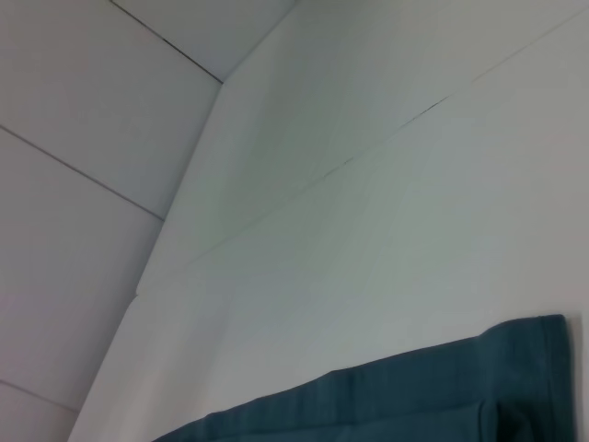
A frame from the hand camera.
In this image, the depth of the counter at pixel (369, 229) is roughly 48.8 cm.
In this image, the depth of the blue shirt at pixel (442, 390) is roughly 31.7 cm.
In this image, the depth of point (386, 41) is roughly 67.5 cm.
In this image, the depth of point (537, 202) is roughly 34.7 cm.
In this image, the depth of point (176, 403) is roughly 63.0 cm.
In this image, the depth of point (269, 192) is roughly 73.1 cm.
